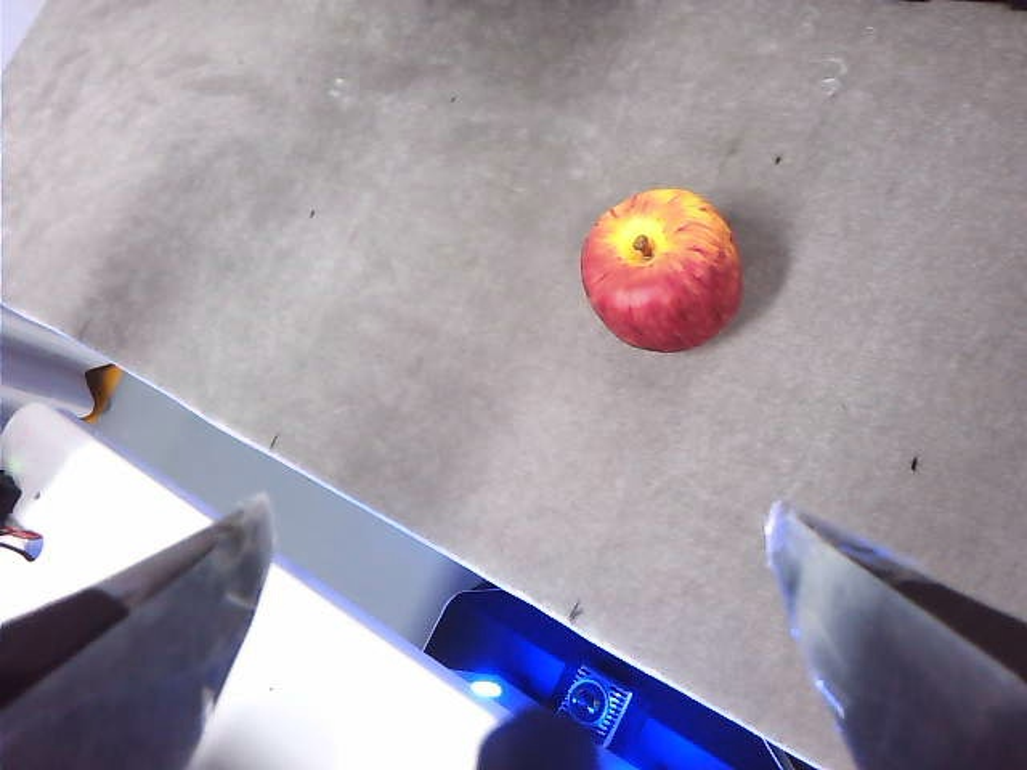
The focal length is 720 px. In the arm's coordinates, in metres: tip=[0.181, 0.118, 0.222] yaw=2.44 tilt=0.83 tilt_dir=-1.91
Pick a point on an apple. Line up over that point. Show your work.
Apple: at (661, 268)
Where the gripper would land: (699, 619)
Error right in the picture ≈ 0.006 m (measured parallel to the ground, though from here the point appears left of the landing spot)
Error up in the picture ≈ 0.139 m
Picture right, in the arm's axes = (cos(yaw), sin(yaw)) = (cos(2.44), sin(2.44)) = (-0.764, 0.645)
Picture up, in the arm's axes = (-sin(yaw), cos(yaw)) = (-0.645, -0.764)
Move = error right × picture right + error up × picture up = 0.006 × (-0.764, 0.645) + 0.139 × (-0.645, -0.764) = (-0.094, -0.102) m
Goal = tip + move = (0.181, 0.118) + (-0.094, -0.102) = (0.087, 0.016) m
Distance to move = √((-0.094)² + (-0.102)²) = 0.139 m
Lined up to begin with (within 0.02 m)? 0.139 ≥ 0.02, so no
